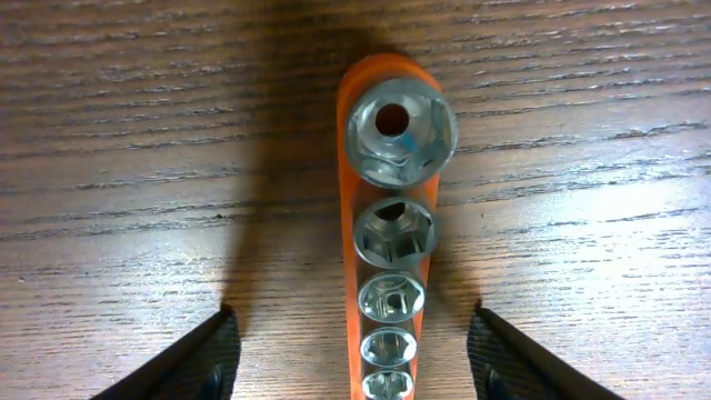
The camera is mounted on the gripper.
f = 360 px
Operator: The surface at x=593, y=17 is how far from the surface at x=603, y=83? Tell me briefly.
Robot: roughly 0.013 metres
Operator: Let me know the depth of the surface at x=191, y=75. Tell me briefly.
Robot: 0.067 metres, roughly.
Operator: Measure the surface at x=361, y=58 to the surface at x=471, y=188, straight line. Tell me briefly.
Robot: Around 0.036 metres.
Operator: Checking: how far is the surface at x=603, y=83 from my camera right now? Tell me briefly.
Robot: About 0.068 metres from the camera.
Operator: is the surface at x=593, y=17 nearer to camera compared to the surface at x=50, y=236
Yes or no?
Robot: Yes
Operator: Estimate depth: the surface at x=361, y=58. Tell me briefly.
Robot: 0.065 metres from the camera.
